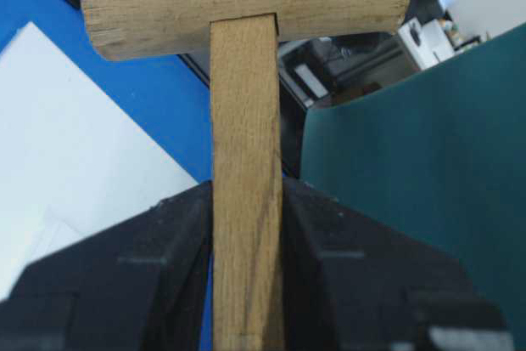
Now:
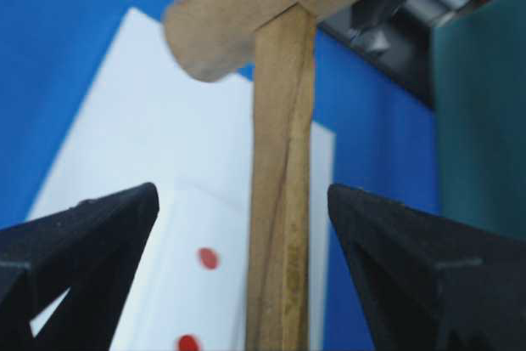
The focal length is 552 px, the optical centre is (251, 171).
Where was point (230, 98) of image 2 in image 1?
[116, 135]
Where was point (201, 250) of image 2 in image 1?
hidden
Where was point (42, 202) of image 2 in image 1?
out of view
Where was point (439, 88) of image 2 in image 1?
[307, 165]
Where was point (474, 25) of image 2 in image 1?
[344, 115]
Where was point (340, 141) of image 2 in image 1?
hidden
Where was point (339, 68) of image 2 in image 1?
hidden
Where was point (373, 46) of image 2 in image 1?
hidden
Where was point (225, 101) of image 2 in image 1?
[111, 138]
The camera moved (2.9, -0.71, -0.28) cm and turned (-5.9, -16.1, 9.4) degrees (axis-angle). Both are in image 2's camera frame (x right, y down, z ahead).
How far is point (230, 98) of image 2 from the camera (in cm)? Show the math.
In image 1: (116, 135)
Lens distortion: small
With the camera's turn undone = (116, 135) rotated by (5.9, 16.1, -9.4) degrees = (264, 89)
Shift in x = 264 - 230 = 34 px
Pixels from centre = 264 - 251 = 13 px
Depth = (focal length · move right - pixels from centre · move ahead) / shift = (552 · 2.9 - 13 · (-0.28)) / 34 = (1600.8 - (-3.64)) / 34 = 1604.44 / 34 = 47.2 cm
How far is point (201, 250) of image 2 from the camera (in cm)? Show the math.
In image 1: hidden, so can't triangulate
Depth ≈ 35.8 cm
